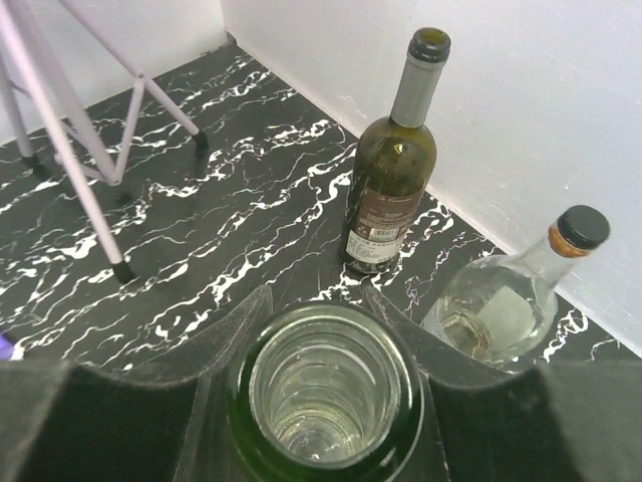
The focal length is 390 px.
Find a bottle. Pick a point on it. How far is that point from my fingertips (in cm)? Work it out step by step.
Where the fingertips would meet: at (317, 297), depth ≈ 14.9 cm
Bottle: at (395, 158), depth ≈ 33.8 cm
Forward = object depth - fingertip depth = 33.8 - 14.9 = 18.9 cm
Right of the fingertips ≈ 6.5 cm
Down from the fingertips ≈ -9.4 cm
Distance = √(forward² + right² + down²) = √(18.9² + 6.5² + (-9.4)²) = 22.1 cm
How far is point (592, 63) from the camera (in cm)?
34.9
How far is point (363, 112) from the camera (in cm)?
60.3
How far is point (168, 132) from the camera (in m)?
0.608
